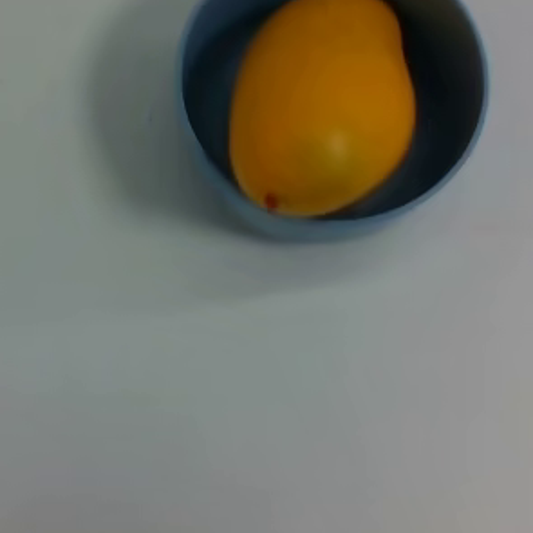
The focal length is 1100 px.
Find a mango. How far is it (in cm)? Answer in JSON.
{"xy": [322, 121], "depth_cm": 36.5}
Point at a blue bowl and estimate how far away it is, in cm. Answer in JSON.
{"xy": [443, 44], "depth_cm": 42.0}
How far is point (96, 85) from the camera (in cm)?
45.5
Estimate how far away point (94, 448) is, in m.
0.41
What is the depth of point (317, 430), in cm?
41.6
